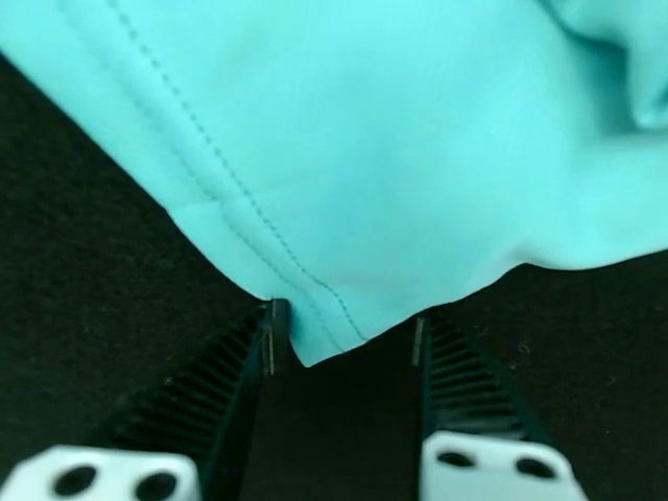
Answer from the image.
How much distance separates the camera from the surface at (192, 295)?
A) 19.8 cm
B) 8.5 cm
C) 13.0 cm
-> C) 13.0 cm
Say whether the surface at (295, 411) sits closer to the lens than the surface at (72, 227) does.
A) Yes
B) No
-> B) No
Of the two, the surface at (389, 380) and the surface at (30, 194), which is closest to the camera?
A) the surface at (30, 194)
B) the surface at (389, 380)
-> A) the surface at (30, 194)
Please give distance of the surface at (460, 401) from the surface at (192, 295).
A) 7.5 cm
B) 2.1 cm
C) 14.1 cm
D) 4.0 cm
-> A) 7.5 cm
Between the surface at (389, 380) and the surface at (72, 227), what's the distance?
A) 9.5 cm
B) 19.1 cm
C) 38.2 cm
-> A) 9.5 cm
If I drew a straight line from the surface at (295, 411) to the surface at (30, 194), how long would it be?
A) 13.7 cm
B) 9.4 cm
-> B) 9.4 cm
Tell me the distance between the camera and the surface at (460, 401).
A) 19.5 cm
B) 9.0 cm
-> B) 9.0 cm
